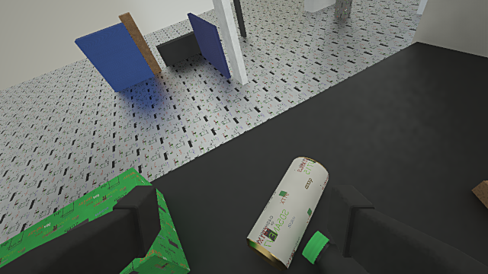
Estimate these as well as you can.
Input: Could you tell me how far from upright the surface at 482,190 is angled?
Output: Roughly 0°
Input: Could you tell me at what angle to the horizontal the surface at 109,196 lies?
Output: Roughly 0°
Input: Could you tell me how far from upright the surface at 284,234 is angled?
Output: Roughly 62°
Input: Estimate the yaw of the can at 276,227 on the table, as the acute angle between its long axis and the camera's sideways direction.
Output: Roughly 55°
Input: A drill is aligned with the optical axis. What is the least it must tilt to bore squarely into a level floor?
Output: Roughly 45°
